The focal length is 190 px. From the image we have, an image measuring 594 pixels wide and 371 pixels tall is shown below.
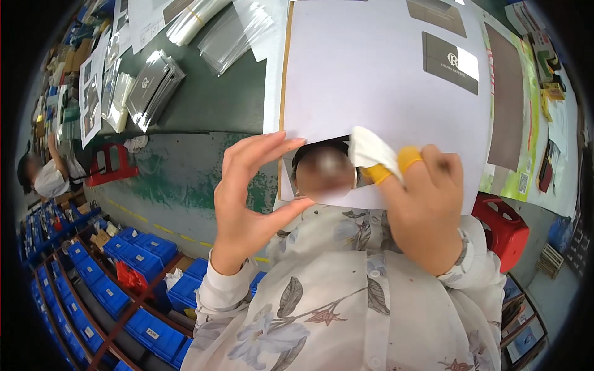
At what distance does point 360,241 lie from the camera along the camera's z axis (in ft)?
0.937

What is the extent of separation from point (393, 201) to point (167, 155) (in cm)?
134.1

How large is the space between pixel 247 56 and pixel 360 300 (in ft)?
0.987

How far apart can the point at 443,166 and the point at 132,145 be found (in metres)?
1.662

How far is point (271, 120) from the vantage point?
191 mm

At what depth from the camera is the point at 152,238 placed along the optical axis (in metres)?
1.274

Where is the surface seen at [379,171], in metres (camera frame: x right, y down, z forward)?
(0.063, -0.016, 0.153)

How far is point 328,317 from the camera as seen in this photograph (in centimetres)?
16.0

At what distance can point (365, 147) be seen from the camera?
158 mm

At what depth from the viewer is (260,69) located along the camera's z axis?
17.2cm

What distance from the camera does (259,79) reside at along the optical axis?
17.6 centimetres

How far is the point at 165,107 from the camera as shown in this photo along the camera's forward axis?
0.631 ft

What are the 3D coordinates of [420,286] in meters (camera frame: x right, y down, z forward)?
(0.134, 0.112, 0.170)

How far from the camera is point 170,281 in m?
1.081

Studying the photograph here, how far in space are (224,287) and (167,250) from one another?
1.444m

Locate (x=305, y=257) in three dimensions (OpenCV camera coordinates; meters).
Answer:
(0.000, 0.111, 0.300)
